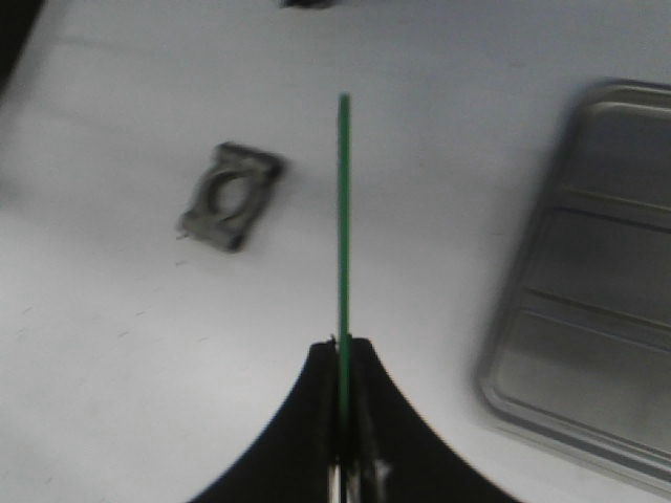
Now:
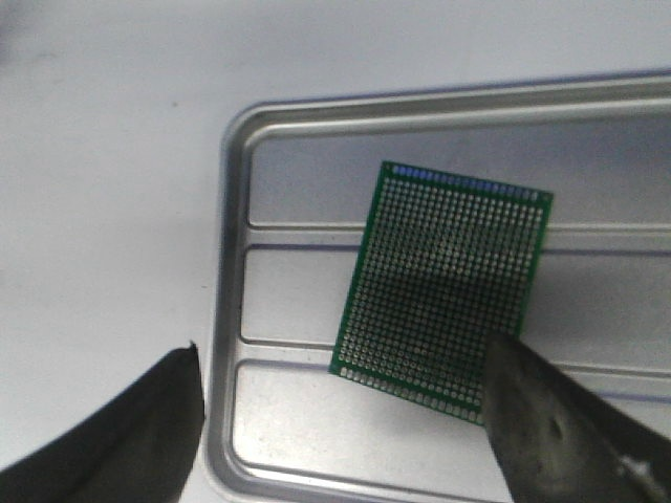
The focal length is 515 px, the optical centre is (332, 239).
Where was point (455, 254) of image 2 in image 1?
out of view
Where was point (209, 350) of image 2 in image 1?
[492, 291]
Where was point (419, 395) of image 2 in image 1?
out of view
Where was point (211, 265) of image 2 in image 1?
[513, 216]
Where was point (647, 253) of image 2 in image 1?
out of view
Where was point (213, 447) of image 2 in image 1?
[480, 376]
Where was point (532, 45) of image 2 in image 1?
out of view
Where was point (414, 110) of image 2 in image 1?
out of view
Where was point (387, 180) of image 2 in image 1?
out of view
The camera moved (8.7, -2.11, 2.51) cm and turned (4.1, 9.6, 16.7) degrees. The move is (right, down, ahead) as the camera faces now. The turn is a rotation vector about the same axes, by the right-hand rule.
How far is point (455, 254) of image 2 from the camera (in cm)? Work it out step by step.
Same point in image 1: out of view, so can't triangulate
Estimated depth ~ 18.2 cm
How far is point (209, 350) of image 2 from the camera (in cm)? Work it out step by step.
Same point in image 1: (492, 291)
Lens distortion: small
Without the rotation = (492, 291) rotated by (-4.1, -9.6, -16.7) degrees = (416, 291)
Shift in x = 416 - 209 = 207 px
Pixels from centre = 416 - 332 = 84 px
Depth = (focal length * move right - pixels from centre * move ahead) / shift = (515 * 8.7 - 84 * 2.51) / 207 = (4480.5 - 210.84) / 207 = 4269.66 / 207 = 20.6 cm
